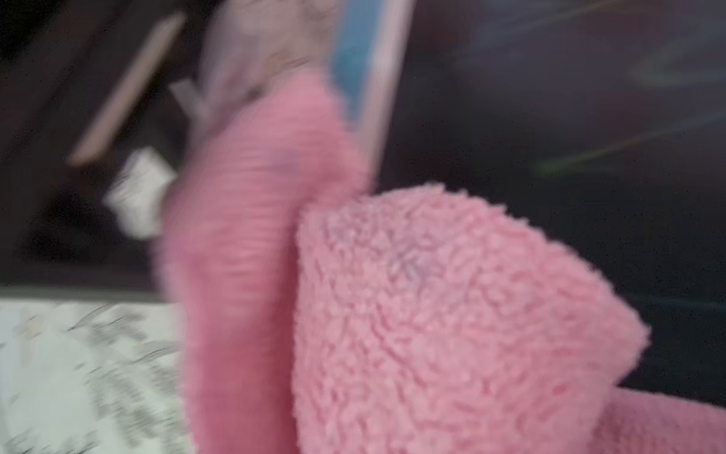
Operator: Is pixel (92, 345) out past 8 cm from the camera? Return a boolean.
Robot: true
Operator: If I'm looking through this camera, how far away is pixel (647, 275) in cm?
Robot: Pixel (647, 275) sits about 9.7 cm away.
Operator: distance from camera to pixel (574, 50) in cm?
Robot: Its depth is about 11.9 cm.
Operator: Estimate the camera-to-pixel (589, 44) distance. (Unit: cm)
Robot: Close to 11.8 cm.
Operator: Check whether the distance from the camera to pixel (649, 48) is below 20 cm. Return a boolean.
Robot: true
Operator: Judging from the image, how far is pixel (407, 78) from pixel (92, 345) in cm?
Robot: 14.6 cm
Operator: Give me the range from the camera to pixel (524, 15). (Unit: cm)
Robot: About 12.6 cm from the camera.
